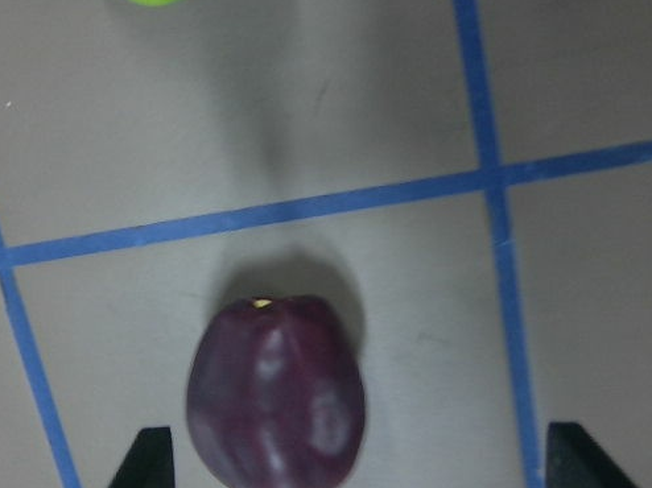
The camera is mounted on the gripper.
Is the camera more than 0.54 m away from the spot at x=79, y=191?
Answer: no
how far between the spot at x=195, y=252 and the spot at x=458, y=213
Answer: approximately 0.124 m
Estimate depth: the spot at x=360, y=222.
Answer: approximately 0.285 m
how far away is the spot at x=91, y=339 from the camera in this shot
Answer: approximately 0.303 m
